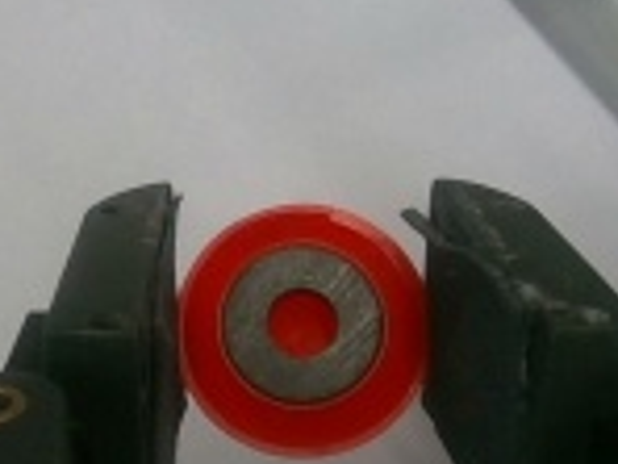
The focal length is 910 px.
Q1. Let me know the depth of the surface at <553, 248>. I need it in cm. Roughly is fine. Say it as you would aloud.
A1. nine centimetres

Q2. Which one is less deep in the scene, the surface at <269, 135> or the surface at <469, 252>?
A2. the surface at <469, 252>

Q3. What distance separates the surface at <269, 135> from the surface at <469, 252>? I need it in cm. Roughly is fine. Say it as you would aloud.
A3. seven centimetres

